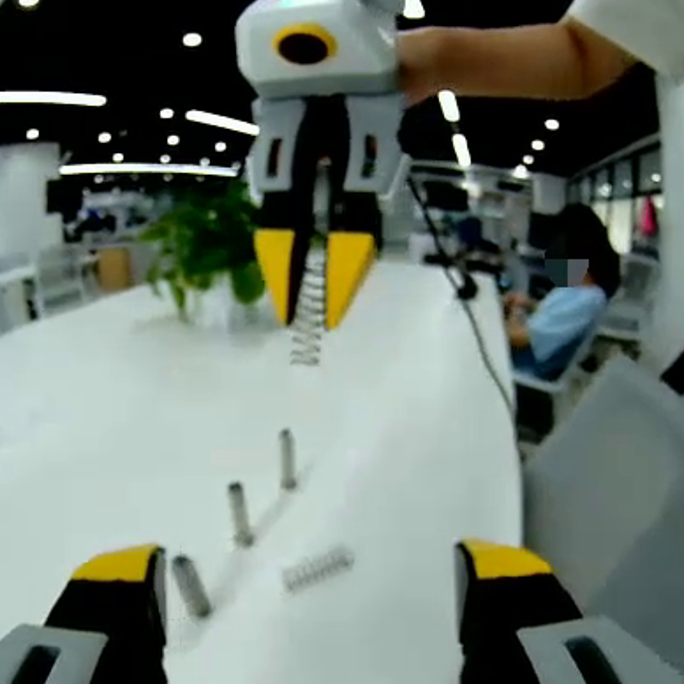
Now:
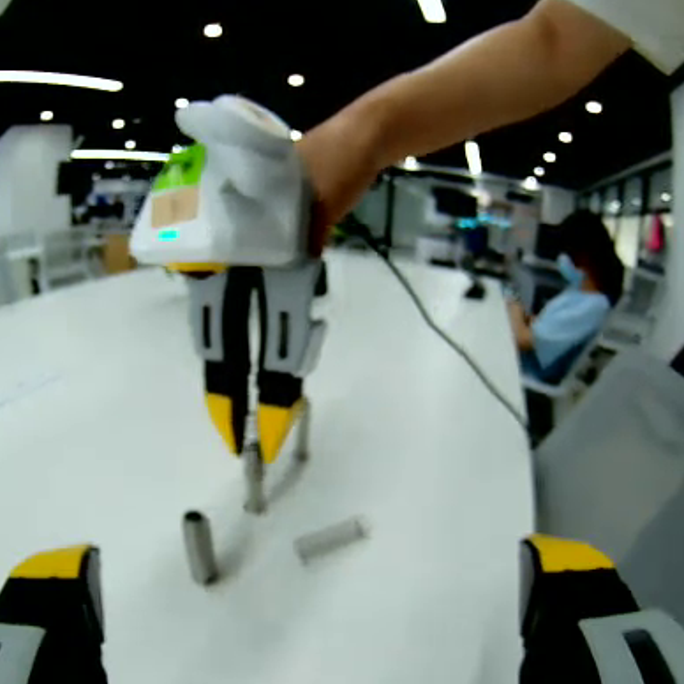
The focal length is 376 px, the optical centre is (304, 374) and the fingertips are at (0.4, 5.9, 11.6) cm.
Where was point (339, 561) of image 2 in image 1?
[324, 592]
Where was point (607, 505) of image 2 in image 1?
[595, 525]
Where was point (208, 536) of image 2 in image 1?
[196, 576]
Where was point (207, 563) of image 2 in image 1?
[198, 597]
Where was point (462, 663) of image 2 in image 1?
out of view
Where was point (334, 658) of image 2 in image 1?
out of view
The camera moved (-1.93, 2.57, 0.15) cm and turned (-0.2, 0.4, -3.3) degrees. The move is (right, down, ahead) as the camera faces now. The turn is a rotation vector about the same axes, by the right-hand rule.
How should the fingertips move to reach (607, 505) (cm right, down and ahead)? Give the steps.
Same point in image 1: (595, 525)
Lens distortion: too large to triangulate
Depth by eye ≈ 21.3 cm
Right of the camera ≈ 24.2 cm
Down from the camera ≈ 10.4 cm
From the fingertips = (right, down, depth) − fingertips = (24.2, 10.4, 21.3) − (0.4, 5.9, 11.6) = (23.8, 4.5, 9.7) cm
Would closing now pinch that exact spot? no
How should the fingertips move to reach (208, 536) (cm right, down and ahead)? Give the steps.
Same point in image 1: (196, 576)
Lens distortion: too large to triangulate
Depth by eye ≈ 18.9 cm
Right of the camera ≈ -5.3 cm
Down from the camera ≈ 9.0 cm
From the fingertips = (right, down, depth) − fingertips = (-5.3, 9.0, 18.9) − (0.4, 5.9, 11.6) = (-5.7, 3.1, 7.3) cm
Would closing now pinch that exact spot? no
